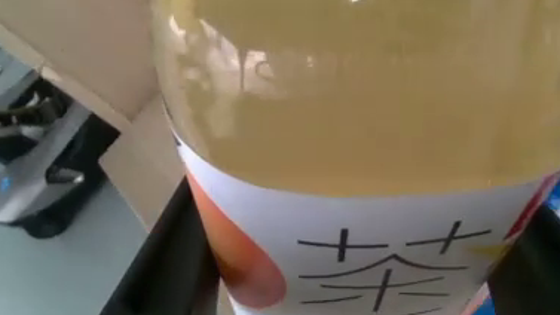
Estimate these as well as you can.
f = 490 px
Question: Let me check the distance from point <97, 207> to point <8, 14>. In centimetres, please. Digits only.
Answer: 132.8

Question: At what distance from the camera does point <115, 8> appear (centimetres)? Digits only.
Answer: 54.4

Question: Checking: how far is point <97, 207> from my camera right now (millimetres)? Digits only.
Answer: 1729

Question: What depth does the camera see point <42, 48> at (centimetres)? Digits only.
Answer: 53.0

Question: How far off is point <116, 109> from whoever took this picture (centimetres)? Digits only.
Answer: 61.2

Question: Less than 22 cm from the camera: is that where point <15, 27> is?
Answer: No

